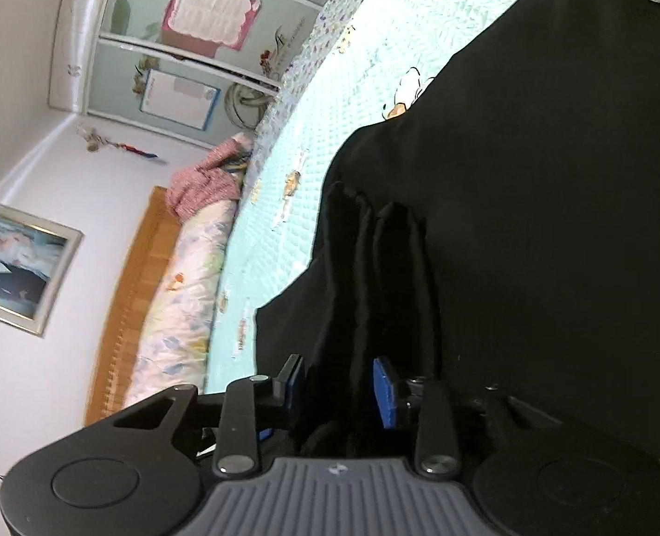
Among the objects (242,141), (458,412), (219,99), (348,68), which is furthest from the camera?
(219,99)

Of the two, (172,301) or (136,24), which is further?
(136,24)

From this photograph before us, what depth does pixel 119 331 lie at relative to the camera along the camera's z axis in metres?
1.516

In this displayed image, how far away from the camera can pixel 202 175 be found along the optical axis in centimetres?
157.5

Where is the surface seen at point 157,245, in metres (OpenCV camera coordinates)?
(-1.014, -0.144, 1.862)

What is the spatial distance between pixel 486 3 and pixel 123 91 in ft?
9.834

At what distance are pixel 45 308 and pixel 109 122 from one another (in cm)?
178.4

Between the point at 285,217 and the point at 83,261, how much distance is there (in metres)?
1.793

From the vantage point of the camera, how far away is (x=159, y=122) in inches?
99.24

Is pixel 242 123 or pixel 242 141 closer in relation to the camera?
pixel 242 141

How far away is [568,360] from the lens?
0.099 m

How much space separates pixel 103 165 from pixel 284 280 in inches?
96.69

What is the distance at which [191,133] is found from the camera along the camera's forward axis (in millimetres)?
2654

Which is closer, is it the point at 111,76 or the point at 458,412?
the point at 458,412

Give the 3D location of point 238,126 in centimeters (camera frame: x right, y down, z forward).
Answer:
(-76.1, -117.3, 264.6)

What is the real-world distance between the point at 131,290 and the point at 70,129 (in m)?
1.785

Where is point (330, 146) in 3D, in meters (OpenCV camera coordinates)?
(-0.001, -0.182, 0.499)

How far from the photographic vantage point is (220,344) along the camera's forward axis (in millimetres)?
926

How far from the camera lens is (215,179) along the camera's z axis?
158.0 cm

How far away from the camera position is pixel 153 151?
2456 millimetres

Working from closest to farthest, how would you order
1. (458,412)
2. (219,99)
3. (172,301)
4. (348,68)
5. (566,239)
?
(458,412), (566,239), (348,68), (172,301), (219,99)

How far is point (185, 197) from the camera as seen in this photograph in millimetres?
1590

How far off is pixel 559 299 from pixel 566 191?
4.5 cm
